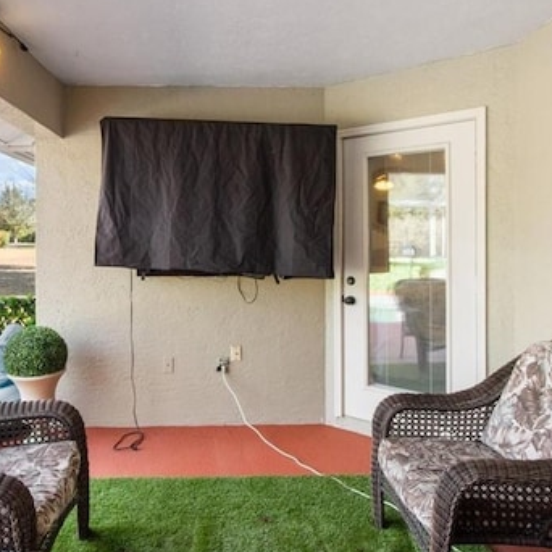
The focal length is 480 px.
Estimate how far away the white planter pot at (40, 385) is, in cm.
303.7
